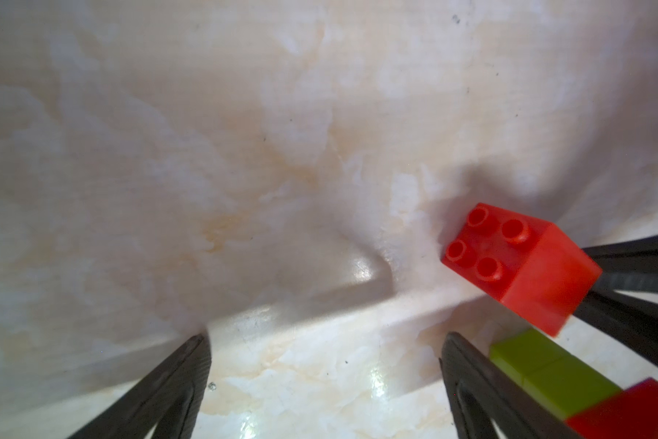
Give me the side offset to the green brick at 566,386, measured from the fingertips.
A. left 0.11 metres B. right 0.11 metres
B
wrist cam: the green brick at 566,386 above or below the jaws' center line, how far
A. down 0.03 metres B. up 0.03 metres
A
